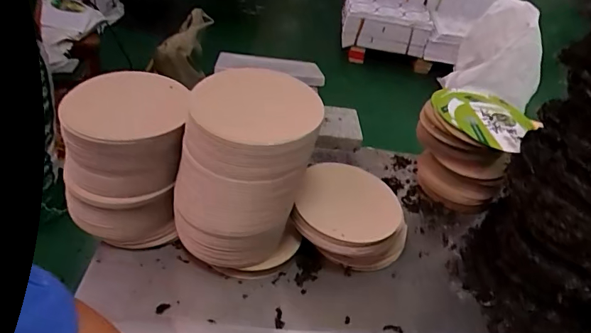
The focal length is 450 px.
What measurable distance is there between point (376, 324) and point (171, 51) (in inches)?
52.96

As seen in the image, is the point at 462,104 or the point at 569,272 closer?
the point at 569,272

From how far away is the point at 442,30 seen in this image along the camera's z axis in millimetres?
2277

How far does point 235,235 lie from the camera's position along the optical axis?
54.1 cm

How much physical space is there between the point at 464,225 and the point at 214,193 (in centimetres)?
45.5

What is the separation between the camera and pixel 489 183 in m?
0.746

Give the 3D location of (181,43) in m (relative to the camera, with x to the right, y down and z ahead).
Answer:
(-0.433, -0.468, 1.696)

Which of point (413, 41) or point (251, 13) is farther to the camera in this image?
point (251, 13)

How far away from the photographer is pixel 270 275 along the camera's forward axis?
62.6 centimetres

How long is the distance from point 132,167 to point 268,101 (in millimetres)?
184

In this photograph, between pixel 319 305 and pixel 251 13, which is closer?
pixel 319 305

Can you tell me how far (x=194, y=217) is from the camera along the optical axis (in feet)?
1.784

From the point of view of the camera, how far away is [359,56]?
8.061 ft

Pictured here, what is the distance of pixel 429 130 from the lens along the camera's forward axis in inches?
29.92

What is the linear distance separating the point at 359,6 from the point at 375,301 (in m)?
2.001

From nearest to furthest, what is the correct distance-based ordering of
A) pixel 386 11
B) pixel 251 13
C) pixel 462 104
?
pixel 462 104, pixel 386 11, pixel 251 13

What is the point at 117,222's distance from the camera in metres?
0.587

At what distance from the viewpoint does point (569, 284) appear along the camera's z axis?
0.575 meters

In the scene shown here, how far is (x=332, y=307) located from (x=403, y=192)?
0.293 meters

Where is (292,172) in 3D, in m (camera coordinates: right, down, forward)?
(-0.004, 0.007, 0.514)

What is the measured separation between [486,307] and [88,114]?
1.939 ft

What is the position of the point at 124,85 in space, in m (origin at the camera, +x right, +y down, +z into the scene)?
(-0.219, -0.103, 0.572)

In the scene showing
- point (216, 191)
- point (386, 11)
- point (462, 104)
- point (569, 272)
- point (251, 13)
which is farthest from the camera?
point (251, 13)
